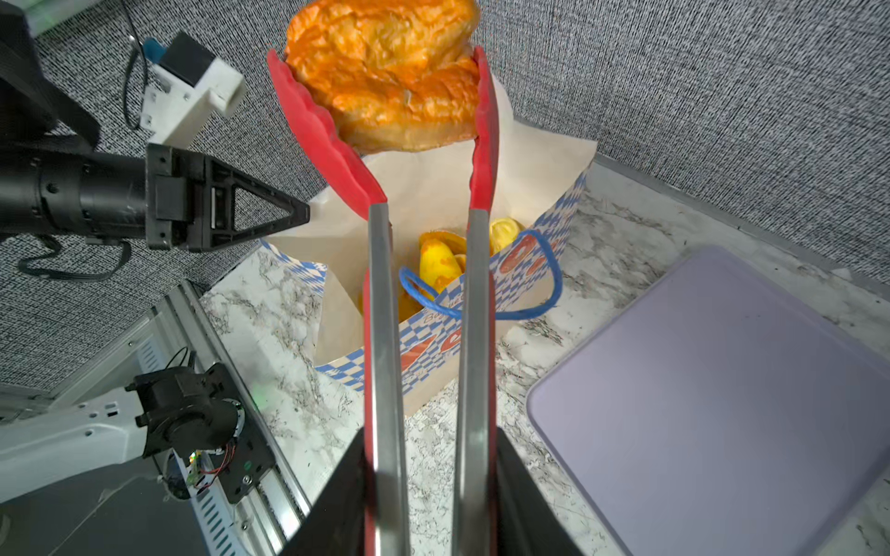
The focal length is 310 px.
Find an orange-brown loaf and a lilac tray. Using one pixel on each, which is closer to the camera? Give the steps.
Orange-brown loaf: at (378, 56), depth ~ 12.8 cm
Lilac tray: at (712, 418), depth ~ 38.3 cm
Comparison: 12.8 < 38.3
Closer to the camera: orange-brown loaf
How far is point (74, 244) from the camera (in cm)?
50.5
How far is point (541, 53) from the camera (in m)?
0.590
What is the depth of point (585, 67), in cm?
54.7
